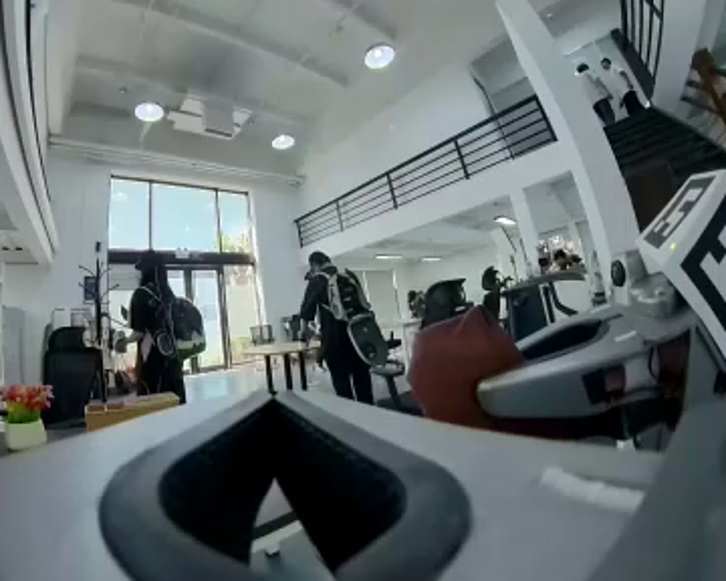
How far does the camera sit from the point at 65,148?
3.204 m.
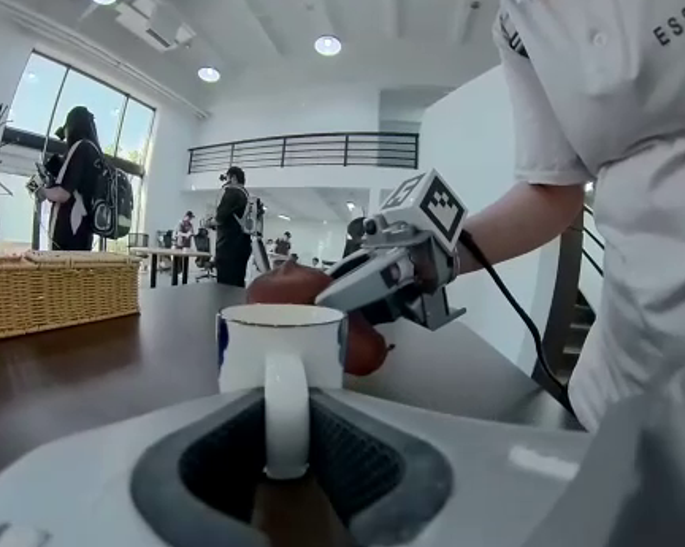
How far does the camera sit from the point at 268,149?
4.753 m.
